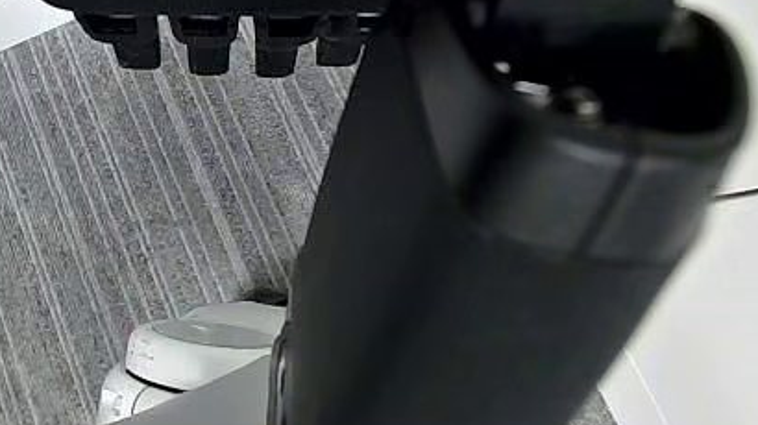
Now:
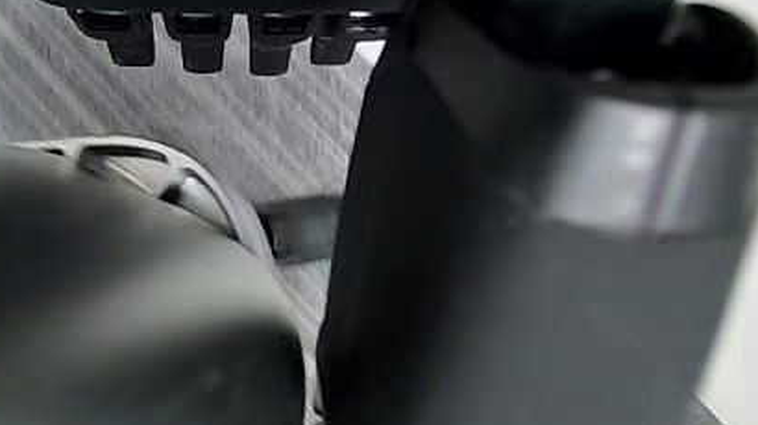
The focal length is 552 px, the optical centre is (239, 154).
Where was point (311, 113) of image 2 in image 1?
hidden
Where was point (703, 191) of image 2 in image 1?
moved
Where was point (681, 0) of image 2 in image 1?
on the gripper
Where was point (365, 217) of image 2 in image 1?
on the gripper
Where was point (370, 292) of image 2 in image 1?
on the gripper
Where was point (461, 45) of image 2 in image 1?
on the gripper
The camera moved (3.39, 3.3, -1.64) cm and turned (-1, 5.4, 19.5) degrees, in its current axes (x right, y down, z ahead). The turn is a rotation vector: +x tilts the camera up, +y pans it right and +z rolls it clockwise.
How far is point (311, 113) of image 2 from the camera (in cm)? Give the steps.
In image 1: hidden, so can't triangulate
Depth: about 59.1 cm
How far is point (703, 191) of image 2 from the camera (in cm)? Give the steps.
In image 1: it moved, so can't triangulate
Depth: about 4.2 cm
